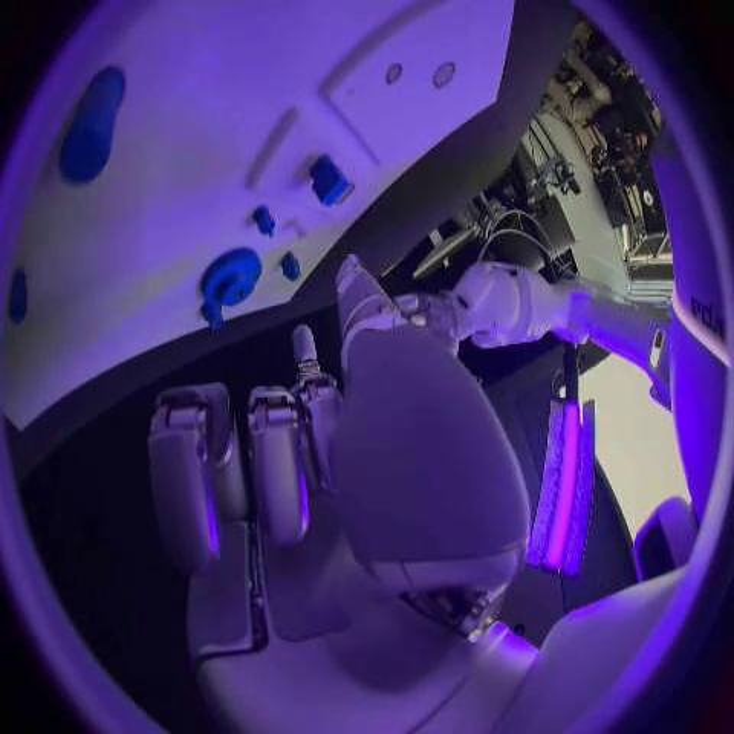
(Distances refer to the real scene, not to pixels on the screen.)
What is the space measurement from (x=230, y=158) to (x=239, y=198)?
33 millimetres

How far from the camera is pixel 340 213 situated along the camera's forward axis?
0.210m

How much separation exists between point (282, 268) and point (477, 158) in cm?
36.0

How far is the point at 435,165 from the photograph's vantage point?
224mm

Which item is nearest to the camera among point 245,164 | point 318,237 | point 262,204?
point 245,164

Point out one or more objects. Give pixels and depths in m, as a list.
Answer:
- disc [230,280]: 0.158 m

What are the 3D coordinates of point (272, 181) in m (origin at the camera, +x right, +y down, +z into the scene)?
(-0.059, -0.101, 0.111)

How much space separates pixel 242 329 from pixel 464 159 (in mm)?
440

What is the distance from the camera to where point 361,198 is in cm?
20.4

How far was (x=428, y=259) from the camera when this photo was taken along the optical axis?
1508 millimetres

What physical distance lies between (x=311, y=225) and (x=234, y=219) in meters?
0.095

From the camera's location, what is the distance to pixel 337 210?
0.657ft

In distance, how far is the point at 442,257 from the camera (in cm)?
144.6

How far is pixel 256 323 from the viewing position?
34.8 centimetres

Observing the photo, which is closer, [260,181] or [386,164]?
[260,181]

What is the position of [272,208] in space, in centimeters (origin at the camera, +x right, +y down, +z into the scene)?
(-7.2, -10.4, 14.2)

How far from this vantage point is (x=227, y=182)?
0.092 m

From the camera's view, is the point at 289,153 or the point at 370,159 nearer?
the point at 289,153
